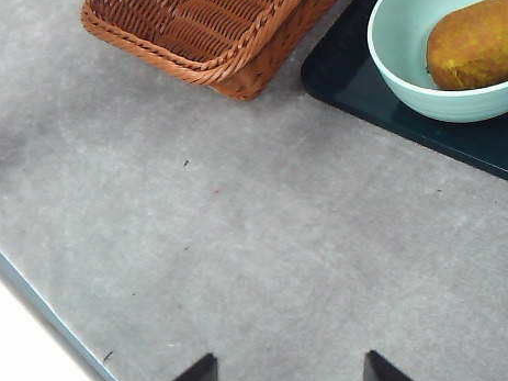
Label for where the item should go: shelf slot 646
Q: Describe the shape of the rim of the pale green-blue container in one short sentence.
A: Its rim is round.
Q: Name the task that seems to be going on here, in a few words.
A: Tabletop pick and place
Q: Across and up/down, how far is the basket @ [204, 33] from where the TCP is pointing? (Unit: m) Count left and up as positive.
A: [0.075, 0.092]
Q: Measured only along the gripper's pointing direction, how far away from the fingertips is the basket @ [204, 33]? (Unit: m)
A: 0.379
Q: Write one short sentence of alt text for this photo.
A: A brown woven basket and a mint bowl holding a brownish-yellow item sit on a grey surface.
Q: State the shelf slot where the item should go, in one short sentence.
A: The item should go in shelf slot 646.
